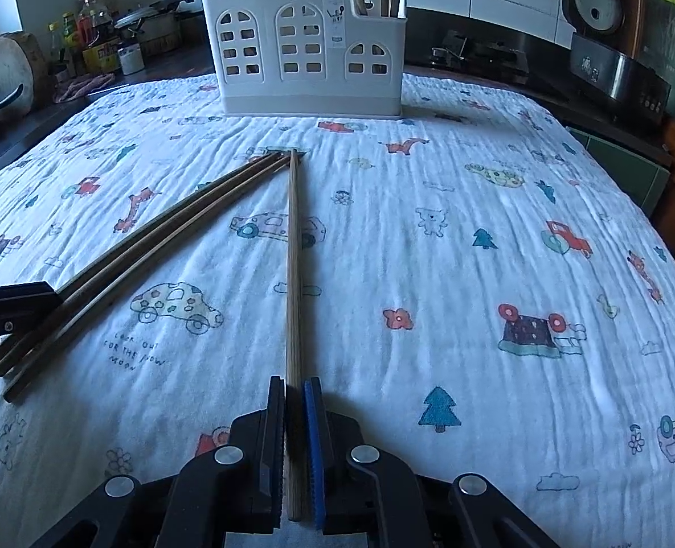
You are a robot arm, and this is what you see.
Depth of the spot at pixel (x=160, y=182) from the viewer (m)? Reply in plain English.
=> The camera sees the spot at pixel (x=160, y=182) at a depth of 0.236 m.
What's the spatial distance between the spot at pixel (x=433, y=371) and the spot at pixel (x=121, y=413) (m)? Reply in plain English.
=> Going straight from the spot at pixel (x=433, y=371) to the spot at pixel (x=121, y=413) covers 0.127 m.
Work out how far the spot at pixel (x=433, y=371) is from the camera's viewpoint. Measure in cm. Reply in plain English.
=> The spot at pixel (x=433, y=371) lies at roughly 13.4 cm from the camera.
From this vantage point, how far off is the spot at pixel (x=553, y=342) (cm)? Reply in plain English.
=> The spot at pixel (x=553, y=342) lies at roughly 14.4 cm from the camera.
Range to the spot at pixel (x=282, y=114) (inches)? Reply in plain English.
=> The depth of the spot at pixel (x=282, y=114) is 12.9 in.
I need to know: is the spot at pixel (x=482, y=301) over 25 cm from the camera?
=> No
